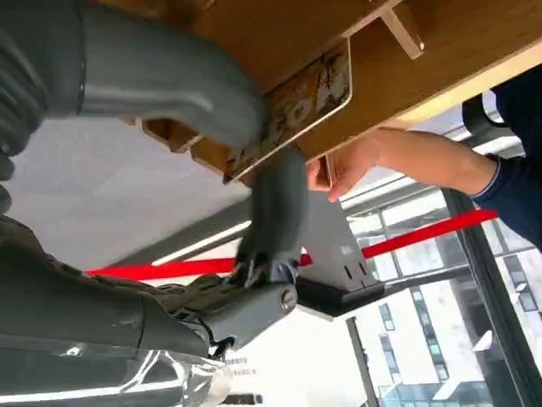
Question: How far is point (152, 236) from where the picture was taken (centimeters)? A rough figure will do.
Answer: 371 centimetres

Question: At what distance from the camera does point (428, 388) appear (centimeters)? A rough figure will do.
Answer: 342 centimetres

Question: Let me check the distance from point (434, 379) to the patterned card at pixel (293, 107). (in centimeters) A rough figure will do.
Answer: 397 centimetres

Question: What's the difference between how far point (400, 133) is and how far the patterned card at pixel (293, 107) is from the camera (centimeters)? A rough figure will do.
Answer: 41 centimetres

Question: Depth reading at point (46, 209) (centimeters)? A rough figure will do.
Answer: 241 centimetres

Question: Distance of point (328, 27) from the lens (centimeters)? A rough figure will do.
Answer: 11 centimetres

Question: Does the gap between the lens and point (116, 153) exceed 300 centimetres?
Answer: no

